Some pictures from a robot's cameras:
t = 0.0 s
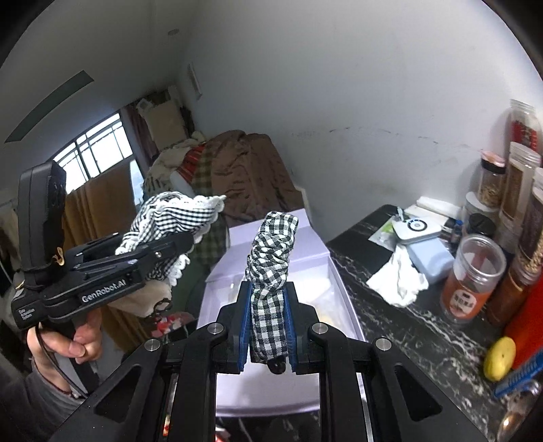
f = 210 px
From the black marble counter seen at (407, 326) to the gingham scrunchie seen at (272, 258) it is 27 centimeters.
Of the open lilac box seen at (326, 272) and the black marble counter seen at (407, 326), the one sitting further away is the open lilac box.
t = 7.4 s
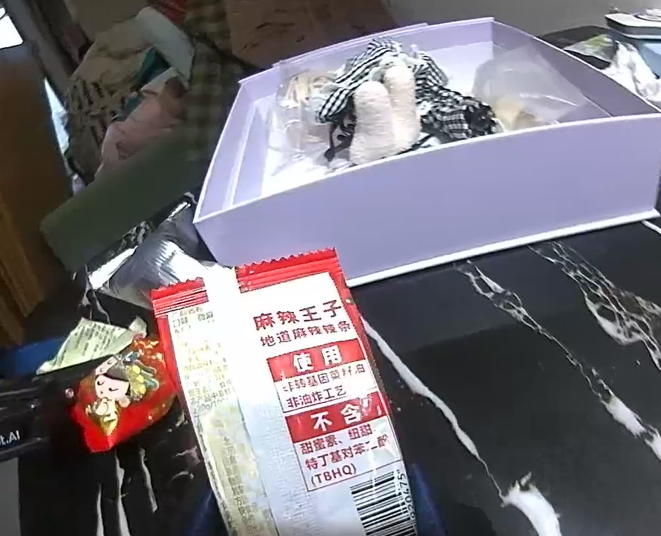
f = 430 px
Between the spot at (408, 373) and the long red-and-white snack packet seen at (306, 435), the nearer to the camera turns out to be the long red-and-white snack packet seen at (306, 435).
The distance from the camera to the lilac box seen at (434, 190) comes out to 17 centimeters.
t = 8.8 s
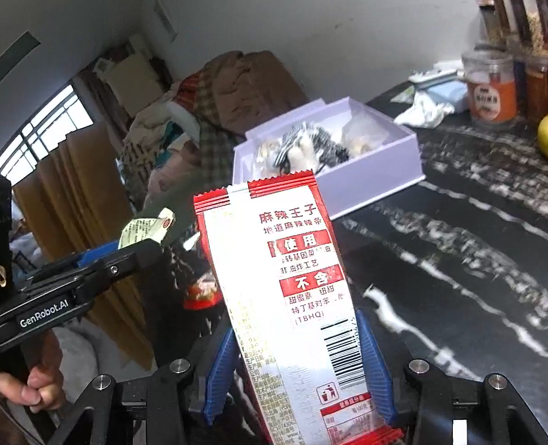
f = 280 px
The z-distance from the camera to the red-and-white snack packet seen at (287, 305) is 11 centimeters.
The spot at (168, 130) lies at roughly 187 centimeters from the camera.
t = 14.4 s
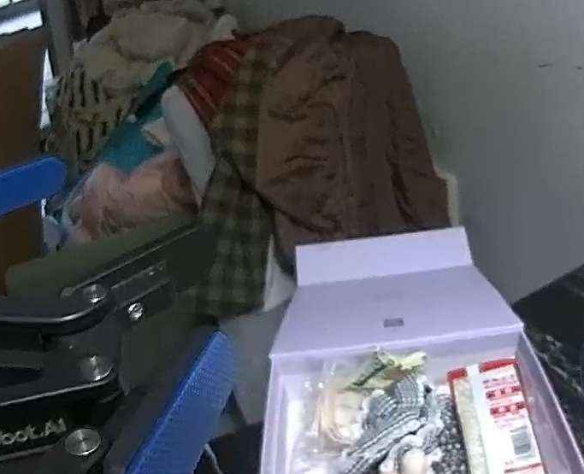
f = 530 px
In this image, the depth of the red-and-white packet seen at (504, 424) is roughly 35 centimeters.
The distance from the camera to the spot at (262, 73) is 86 centimeters.
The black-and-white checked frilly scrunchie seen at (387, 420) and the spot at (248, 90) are 63 centimeters apart.
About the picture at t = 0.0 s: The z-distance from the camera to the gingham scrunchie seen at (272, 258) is 12 centimeters.
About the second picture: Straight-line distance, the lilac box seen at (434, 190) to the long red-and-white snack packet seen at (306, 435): 11 centimeters.
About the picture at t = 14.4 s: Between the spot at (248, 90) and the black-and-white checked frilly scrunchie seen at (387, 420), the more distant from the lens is the spot at (248, 90).
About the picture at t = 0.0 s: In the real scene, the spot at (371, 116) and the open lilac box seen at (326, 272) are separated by 41 centimeters, point to point.
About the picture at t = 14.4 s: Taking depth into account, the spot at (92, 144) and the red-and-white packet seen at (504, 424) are 199 centimeters apart.
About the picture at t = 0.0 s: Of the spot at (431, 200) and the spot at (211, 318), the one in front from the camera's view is the spot at (211, 318).
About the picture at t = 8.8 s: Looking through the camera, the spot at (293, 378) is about 10 centimeters away.
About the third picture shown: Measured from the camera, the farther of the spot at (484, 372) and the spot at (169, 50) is the spot at (169, 50).
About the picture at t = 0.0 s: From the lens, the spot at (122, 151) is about 328 centimeters away.
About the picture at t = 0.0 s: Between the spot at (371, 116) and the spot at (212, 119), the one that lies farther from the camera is the spot at (212, 119).
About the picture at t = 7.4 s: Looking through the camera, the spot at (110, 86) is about 170 centimeters away.
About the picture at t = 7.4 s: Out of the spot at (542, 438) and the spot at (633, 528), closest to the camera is the spot at (633, 528).
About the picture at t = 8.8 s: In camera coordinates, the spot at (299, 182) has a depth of 13 centimeters.
